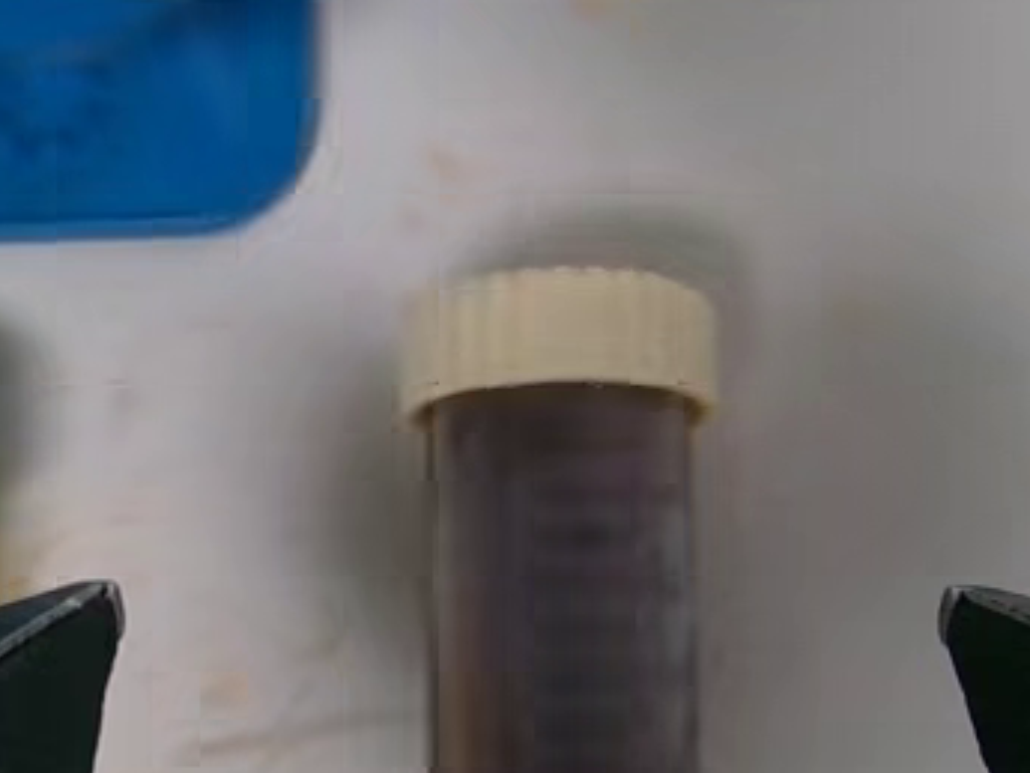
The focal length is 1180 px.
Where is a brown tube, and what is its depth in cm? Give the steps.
Location: (559, 765)
Edges: (428, 755), (697, 755)
Size in the image = 697 - 428 = 269 px
True size: about 2.7 cm
Depth = focal length * true size / size in the image = 1180 * 2.7 / 269 = 11.8 cm
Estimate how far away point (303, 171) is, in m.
0.145
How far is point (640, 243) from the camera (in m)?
0.142
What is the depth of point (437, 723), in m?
0.120
